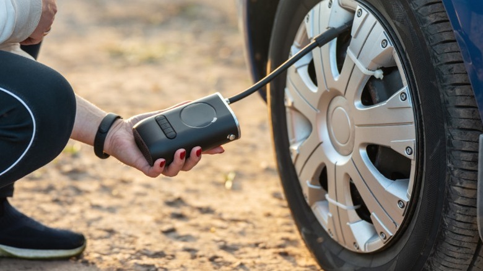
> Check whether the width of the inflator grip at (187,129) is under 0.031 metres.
No.
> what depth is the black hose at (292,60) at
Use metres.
1.39 metres.
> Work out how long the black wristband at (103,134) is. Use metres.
0.07 metres.
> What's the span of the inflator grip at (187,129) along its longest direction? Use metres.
0.14 metres.
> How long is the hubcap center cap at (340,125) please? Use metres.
0.08 metres.
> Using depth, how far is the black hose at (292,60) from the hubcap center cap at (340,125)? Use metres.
0.12 metres.
